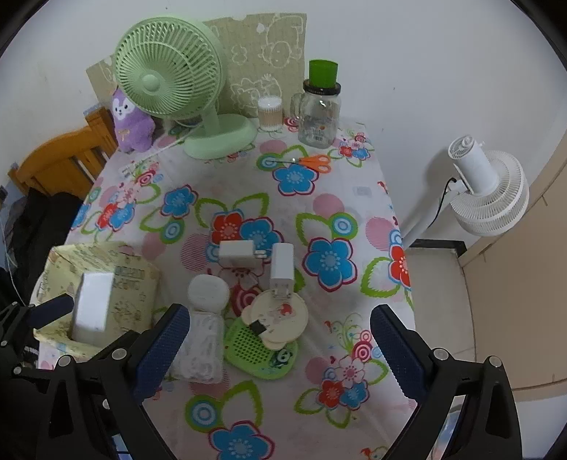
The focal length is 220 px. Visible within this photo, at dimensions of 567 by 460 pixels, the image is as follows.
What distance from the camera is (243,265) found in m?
0.30

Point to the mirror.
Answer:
[282, 314]

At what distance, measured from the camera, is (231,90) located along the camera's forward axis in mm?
472

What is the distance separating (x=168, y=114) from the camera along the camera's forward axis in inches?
12.91

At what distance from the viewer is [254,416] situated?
0.663 ft

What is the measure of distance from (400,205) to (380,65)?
0.57m

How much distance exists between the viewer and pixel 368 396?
0.695 ft

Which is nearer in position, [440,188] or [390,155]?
[390,155]

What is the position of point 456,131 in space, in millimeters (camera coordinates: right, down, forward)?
(538, -316, 489)

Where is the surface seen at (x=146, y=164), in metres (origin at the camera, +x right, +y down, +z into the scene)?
(-0.330, -0.165, 0.455)

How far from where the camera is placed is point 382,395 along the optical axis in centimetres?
21.1

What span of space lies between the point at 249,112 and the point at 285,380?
587 mm

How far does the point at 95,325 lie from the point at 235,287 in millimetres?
262

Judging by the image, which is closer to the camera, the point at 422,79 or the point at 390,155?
the point at 422,79

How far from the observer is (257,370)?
232 millimetres

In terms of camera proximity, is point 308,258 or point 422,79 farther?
point 422,79

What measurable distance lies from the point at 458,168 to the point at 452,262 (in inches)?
36.79

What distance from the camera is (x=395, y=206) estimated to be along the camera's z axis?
818 mm
